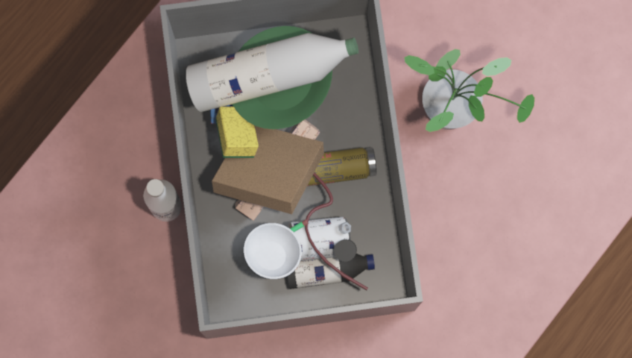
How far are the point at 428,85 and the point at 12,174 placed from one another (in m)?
1.274

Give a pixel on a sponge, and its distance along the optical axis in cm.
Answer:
(235, 134), 292.9 cm

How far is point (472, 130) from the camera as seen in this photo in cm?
313.0

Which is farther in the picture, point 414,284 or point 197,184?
point 197,184

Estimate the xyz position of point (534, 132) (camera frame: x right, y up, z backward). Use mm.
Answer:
(427, 91, -3130)

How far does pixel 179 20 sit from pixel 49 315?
614 millimetres

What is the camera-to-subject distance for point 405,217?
289.1 centimetres

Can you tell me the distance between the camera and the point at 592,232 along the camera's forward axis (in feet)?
10.168

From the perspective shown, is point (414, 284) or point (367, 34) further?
point (367, 34)

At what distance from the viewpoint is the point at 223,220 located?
10.157ft

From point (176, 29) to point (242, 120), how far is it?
0.258 meters

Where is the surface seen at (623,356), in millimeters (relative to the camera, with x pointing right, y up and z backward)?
(731, -421, -3816)

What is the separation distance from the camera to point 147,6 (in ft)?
12.947

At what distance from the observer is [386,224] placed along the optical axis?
10.158 ft

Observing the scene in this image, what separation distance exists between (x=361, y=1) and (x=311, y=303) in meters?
0.585

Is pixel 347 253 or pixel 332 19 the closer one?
pixel 347 253

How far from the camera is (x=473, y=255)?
3.091m

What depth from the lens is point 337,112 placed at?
3.131 meters
